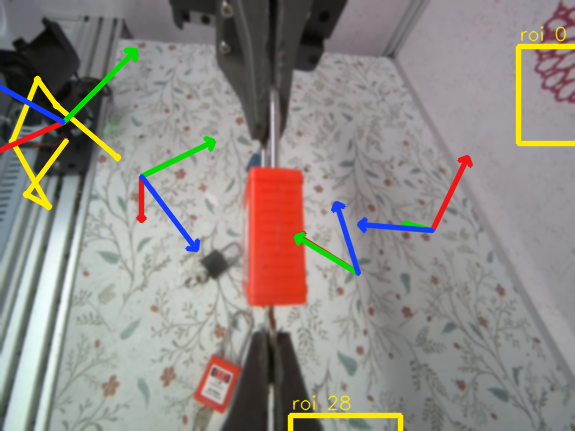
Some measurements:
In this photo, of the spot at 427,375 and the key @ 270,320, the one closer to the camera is the key @ 270,320.
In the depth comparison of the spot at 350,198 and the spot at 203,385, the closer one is the spot at 203,385.
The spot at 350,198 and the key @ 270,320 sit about 39.8 cm from each other.
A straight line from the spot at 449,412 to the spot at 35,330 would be 54.3 cm long.
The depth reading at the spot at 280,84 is 10.8 cm.
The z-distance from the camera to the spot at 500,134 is 51.2 cm.
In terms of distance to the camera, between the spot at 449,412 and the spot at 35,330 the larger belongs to the spot at 449,412.
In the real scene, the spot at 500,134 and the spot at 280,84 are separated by 59.9 cm, point to point.
